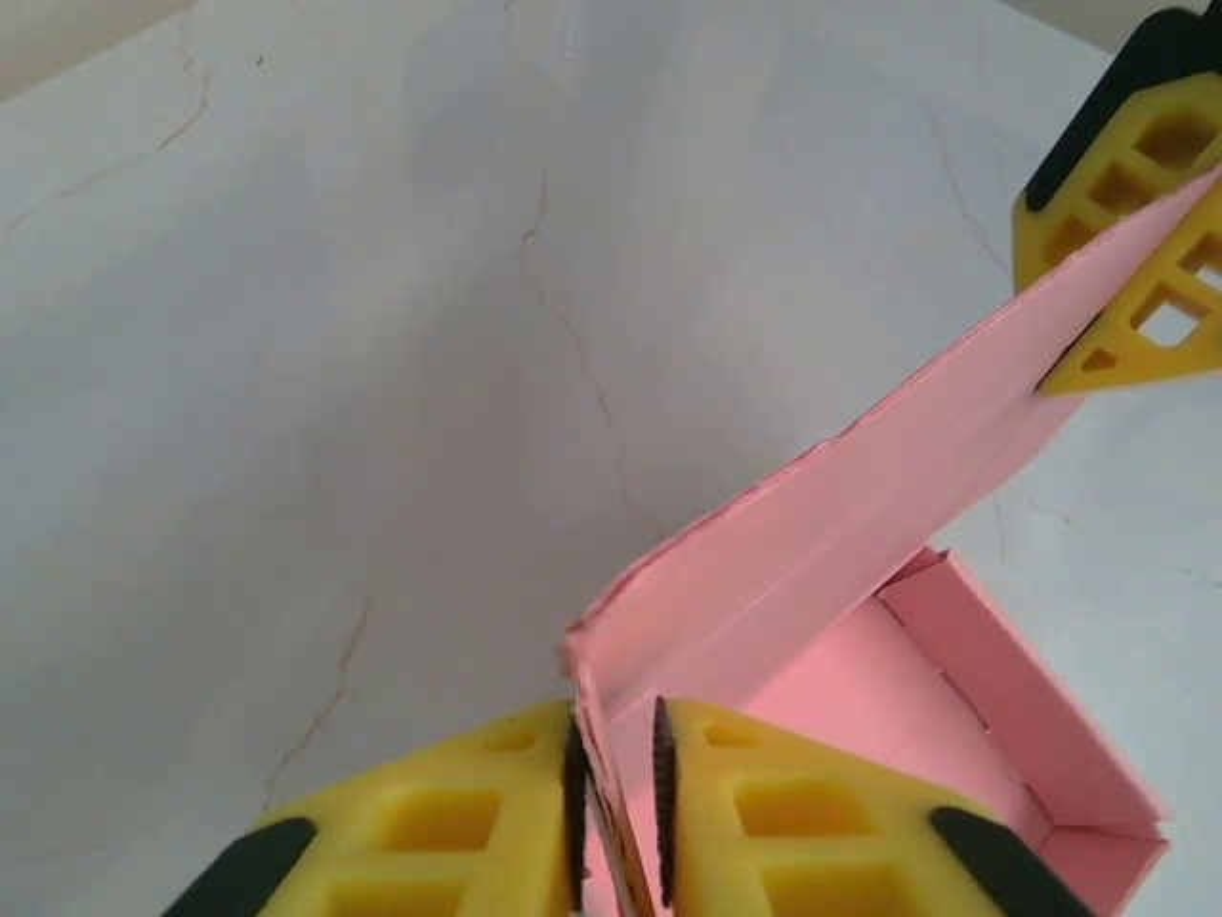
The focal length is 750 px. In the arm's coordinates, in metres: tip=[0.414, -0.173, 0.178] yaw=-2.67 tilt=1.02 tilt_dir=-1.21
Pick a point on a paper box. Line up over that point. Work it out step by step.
Paper box: pixel (711, 610)
Going straight down, the gripper lands at: (534, 848)
Offset right in the picture ≈ 0.012 m
Offset up in the picture ≈ 0.016 m
Picture right, in the arm's axes = (cos(yaw), sin(yaw)) = (cos(-2.67), sin(-2.67)) = (-0.891, -0.454)
Picture up, in the arm's axes = (-sin(yaw), cos(yaw)) = (0.454, -0.891)
Move = offset right × picture right + offset up × picture up = 0.012 × (-0.891, -0.454) + 0.016 × (0.454, -0.891) = (-0.003, -0.020) m
New position = tip + move = (0.414, -0.173) + (-0.003, -0.020) = (0.411, -0.193) m
Length of the move = √((-0.003)² + (-0.020)²) = 0.02022 m
Lined up before moving (within 0.02 m)? 0.02022 ≥ 0.02, so no
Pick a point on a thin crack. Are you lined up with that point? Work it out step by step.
Thin crack: pixel (358, 629)
Going straight down, the gripper lands at: (534, 848)
Offset right in the picture ≈ -0.062 m
Offset up in the picture ≈ 0.065 m
Picture right, in the arm's axes = (cos(yaw), sin(yaw)) = (cos(-2.67), sin(-2.67)) = (-0.891, -0.454)
Picture up, in the arm's axes = (-sin(yaw), cos(yaw)) = (0.454, -0.891)
Move = offset right × picture right + offset up × picture up = -0.062 × (-0.891, -0.454) + 0.065 × (0.454, -0.891) = (0.085, -0.030) m
New position = tip + move = (0.414, -0.173) + (0.085, -0.030) = (0.499, -0.203) m
Length of the move = √(0.085² + (-0.030)²) = 0.090 m
Lined up (within 0.02 m)? 0.090 ≥ 0.02, so no
